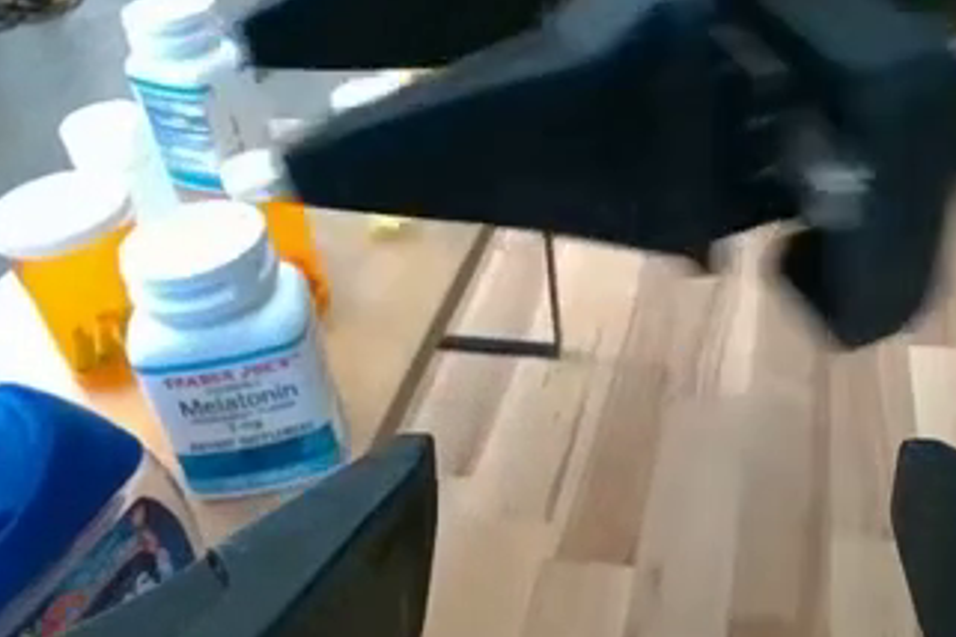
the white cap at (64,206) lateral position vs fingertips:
Left: 19 cm.
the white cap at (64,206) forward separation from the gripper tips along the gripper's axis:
21 cm.
